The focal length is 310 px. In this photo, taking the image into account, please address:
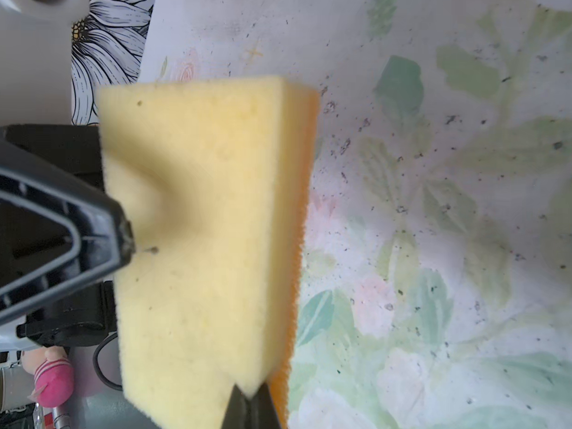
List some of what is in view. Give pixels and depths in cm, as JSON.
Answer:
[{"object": "tan sponge", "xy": [198, 224], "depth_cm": 8.6}]

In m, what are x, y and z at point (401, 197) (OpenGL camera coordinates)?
(0.076, 0.010, -0.220)

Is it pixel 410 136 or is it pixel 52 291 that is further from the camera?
pixel 410 136

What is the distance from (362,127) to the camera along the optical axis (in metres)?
0.24

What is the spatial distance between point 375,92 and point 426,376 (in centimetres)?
18.0

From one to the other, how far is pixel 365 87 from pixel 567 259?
0.15 metres

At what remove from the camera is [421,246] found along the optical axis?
0.21 metres

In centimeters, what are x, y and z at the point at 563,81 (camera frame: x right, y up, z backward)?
(13.6, 6.2, -17.5)

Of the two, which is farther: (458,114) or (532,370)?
(458,114)

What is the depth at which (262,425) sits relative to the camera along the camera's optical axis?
0.07 meters

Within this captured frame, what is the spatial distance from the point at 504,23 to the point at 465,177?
0.08m

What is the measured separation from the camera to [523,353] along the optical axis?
174 mm

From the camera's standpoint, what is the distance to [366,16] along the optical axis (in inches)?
9.82

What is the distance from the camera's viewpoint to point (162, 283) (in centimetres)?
9.7

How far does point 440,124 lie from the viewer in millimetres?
209

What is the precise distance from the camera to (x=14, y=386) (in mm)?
629

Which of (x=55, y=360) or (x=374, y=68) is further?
(x=55, y=360)

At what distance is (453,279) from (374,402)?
0.309ft
